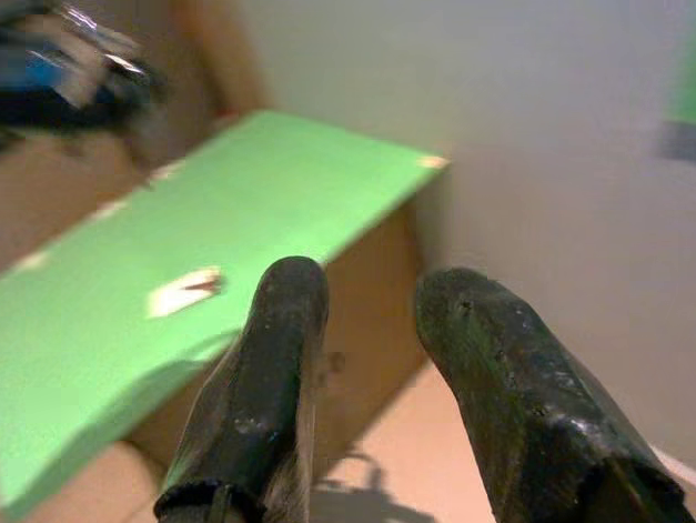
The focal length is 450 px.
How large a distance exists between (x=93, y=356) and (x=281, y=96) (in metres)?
0.569

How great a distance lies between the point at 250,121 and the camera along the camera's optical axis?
0.895 metres

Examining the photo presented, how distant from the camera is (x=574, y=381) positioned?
6.1 centimetres

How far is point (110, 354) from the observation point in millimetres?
508

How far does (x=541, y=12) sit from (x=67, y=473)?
0.614 meters

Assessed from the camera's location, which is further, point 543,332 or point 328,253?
point 328,253

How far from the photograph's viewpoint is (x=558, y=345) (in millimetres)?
70

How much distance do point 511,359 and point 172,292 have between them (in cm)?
54.0

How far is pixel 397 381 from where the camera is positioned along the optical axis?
0.911m

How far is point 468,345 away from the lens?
3.00 inches

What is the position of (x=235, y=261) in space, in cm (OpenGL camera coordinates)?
(-13.9, 0.0, -55.5)

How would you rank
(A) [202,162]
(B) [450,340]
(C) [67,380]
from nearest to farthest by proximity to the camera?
(B) [450,340] < (C) [67,380] < (A) [202,162]

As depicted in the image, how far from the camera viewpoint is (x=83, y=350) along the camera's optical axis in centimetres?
52.7

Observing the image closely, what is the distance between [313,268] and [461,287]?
3.1cm

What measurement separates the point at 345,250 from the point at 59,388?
0.358 m

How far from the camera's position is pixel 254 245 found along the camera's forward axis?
0.569 metres

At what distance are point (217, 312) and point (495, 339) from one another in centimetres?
46.7

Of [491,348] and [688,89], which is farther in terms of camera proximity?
[688,89]

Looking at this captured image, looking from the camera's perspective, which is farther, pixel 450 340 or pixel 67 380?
pixel 67 380

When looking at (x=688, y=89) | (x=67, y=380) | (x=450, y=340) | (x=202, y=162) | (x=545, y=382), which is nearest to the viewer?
(x=545, y=382)

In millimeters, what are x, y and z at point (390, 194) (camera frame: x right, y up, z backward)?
(53, 86, -582)

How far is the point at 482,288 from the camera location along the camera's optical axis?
0.275 feet

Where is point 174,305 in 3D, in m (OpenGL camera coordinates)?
(-0.206, -0.052, -0.532)
